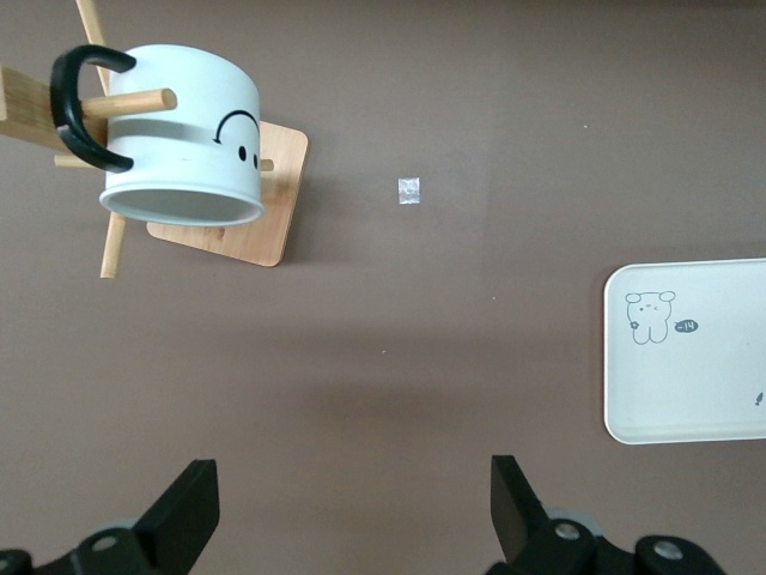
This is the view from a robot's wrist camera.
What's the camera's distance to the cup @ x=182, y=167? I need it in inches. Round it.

10 in

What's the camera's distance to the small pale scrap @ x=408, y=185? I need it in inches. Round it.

21 in

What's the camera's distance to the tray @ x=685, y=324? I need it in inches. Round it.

22 in

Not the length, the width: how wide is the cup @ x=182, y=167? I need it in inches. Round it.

4 in

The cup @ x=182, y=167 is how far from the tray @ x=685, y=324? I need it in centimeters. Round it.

57 cm

